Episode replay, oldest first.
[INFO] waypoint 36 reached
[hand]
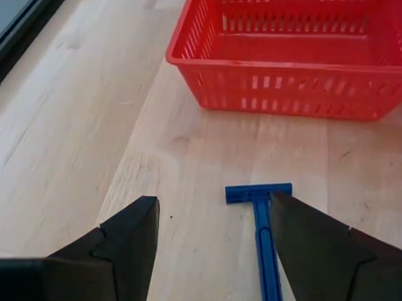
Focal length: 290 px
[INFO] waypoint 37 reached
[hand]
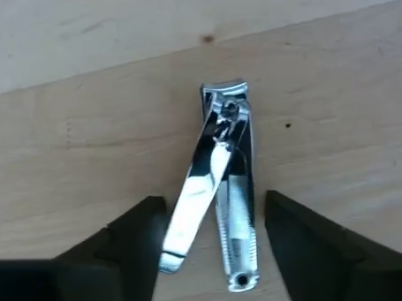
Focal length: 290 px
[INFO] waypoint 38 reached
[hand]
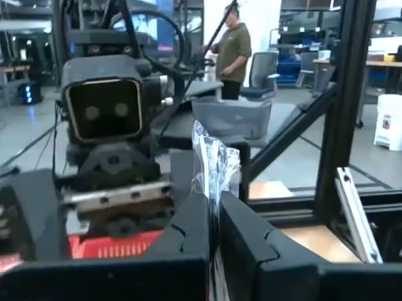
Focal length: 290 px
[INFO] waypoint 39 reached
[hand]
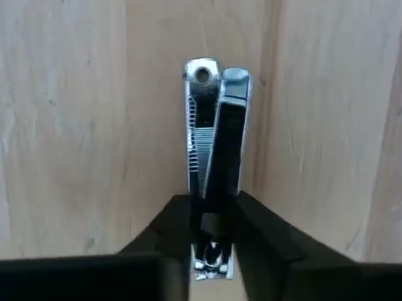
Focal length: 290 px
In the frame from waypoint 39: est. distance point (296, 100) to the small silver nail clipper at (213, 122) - 3 cm
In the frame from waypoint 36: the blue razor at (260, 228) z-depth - 17 cm
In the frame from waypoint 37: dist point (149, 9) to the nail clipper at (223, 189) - 7 cm
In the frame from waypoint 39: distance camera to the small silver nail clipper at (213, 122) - 10 cm
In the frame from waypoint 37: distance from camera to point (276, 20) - 10 cm
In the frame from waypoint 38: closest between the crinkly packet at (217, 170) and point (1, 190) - the crinkly packet at (217, 170)
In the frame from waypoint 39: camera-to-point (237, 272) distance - 11 cm
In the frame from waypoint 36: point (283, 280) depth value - 16 cm
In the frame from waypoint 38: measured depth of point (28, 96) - 475 cm
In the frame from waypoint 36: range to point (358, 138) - 20 cm
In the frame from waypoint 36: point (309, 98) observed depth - 19 cm
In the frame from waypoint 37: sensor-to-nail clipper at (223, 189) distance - 10 cm
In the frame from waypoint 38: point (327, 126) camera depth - 45 cm
